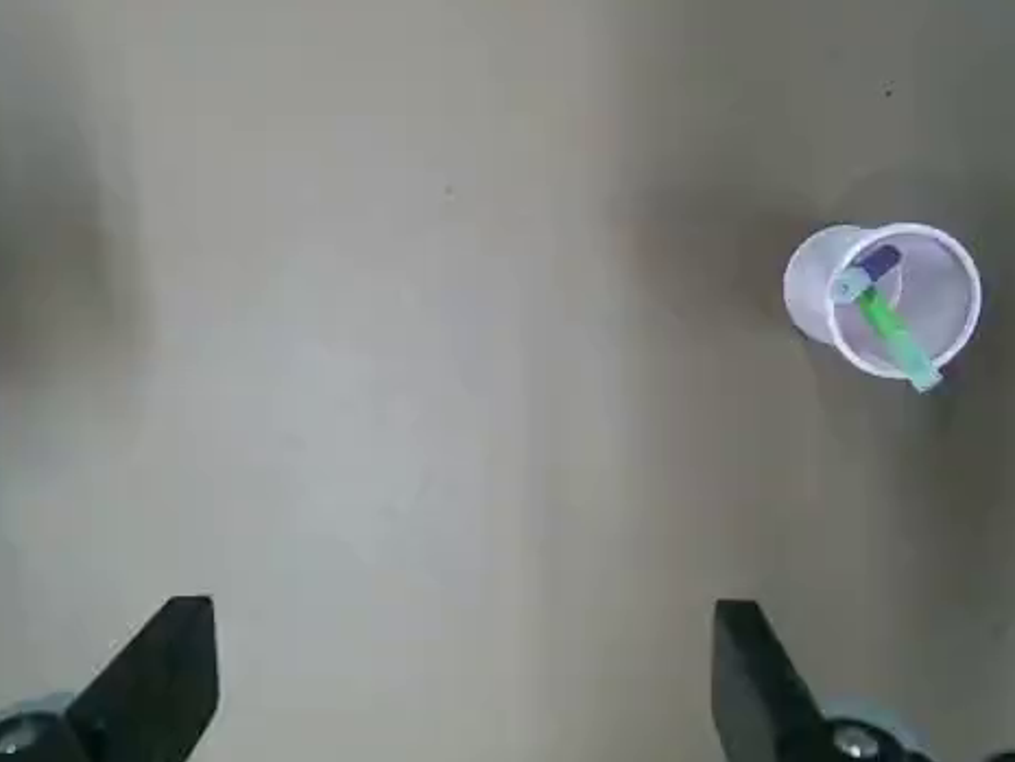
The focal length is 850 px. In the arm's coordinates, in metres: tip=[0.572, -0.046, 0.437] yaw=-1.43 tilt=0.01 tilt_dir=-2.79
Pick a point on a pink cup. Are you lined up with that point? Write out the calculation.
Pink cup: pixel (882, 298)
Spot straight below the gripper: (511, 321)
Error right in the image ~ 0.229 m
Error up in the image ~ 0.021 m
Image right, in the arm's axes = (cos(yaw), sin(yaw)) = (cos(-1.43), sin(-1.43)) = (0.140, -0.990)
Image up, in the arm's axes = (-sin(yaw), cos(yaw)) = (0.990, 0.140)
Move = error right * image right + error up * image up = 0.229 * (0.140, -0.990) + 0.021 * (0.990, 0.140) = (0.053, -0.224) m
New position = tip + move = (0.572, -0.046) + (0.053, -0.224) = (0.625, -0.270) m
Distance to move = sqrt(0.053**2 + (-0.224)**2) = 0.230 m
Lined up (within 0.02 m)? 0.230 >= 0.02, so no
